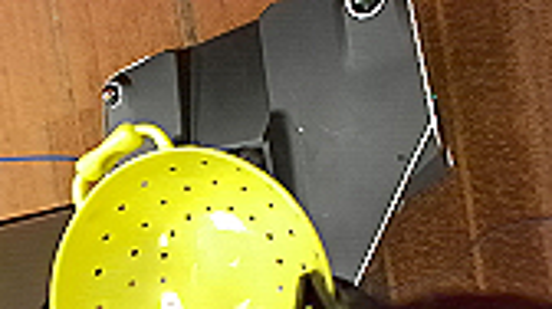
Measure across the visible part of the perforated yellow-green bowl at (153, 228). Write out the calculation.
True size ≈ 10.2 cm
Endpoints: (67, 228), (313, 228)
Size in pixels = 313 − 67 = 246 px
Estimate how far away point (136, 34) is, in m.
0.958
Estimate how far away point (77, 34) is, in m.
1.073
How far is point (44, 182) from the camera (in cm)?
125.0
